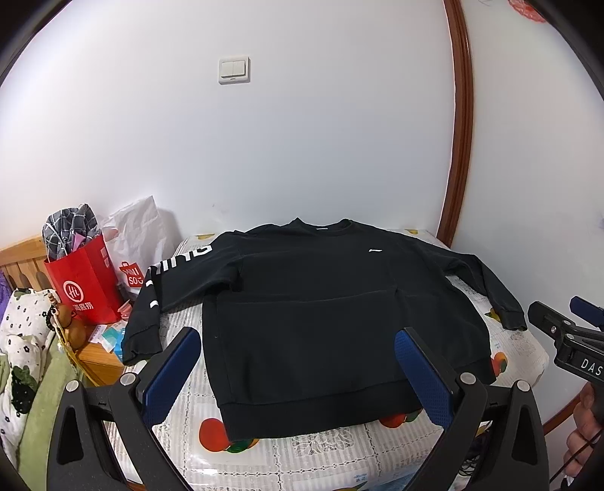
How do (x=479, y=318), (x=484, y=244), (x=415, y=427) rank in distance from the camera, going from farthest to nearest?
(x=484, y=244) → (x=479, y=318) → (x=415, y=427)

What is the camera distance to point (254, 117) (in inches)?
20.46

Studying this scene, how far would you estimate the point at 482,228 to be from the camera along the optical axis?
623 mm

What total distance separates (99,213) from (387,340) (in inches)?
35.43

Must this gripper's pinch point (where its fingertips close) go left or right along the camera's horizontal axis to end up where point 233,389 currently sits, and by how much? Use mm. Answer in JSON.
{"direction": "left", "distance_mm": 81}

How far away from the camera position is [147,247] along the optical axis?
58.5 cm

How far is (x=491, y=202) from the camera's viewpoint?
0.566 m

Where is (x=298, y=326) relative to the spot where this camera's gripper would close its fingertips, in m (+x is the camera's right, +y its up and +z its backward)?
(0.003, -0.070, -0.221)

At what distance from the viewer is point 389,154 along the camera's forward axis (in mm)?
606

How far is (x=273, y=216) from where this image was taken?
68.7cm

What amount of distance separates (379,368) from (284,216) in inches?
20.35

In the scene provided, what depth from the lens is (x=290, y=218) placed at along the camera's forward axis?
0.696 metres

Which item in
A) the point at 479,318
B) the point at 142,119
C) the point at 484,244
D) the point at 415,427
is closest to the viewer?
the point at 415,427

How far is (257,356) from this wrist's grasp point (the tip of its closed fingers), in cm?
21.1

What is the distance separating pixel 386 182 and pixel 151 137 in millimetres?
712

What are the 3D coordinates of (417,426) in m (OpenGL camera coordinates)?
(0.157, -0.216, -0.214)

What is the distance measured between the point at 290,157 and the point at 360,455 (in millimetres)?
647

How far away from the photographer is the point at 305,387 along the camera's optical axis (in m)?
0.260

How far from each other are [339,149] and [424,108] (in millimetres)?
312

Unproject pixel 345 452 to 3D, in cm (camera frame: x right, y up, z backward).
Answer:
(5.9, -23.0, -20.2)

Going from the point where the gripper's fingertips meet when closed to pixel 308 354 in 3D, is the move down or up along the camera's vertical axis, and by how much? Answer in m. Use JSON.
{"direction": "down", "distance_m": 0.096}

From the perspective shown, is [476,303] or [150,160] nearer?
[476,303]

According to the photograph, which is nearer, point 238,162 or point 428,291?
point 428,291

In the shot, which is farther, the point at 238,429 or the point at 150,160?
the point at 150,160

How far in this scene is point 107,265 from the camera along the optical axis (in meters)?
0.552

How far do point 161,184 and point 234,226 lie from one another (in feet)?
0.862

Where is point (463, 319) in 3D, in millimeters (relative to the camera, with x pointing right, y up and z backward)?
(305, -111, -337)
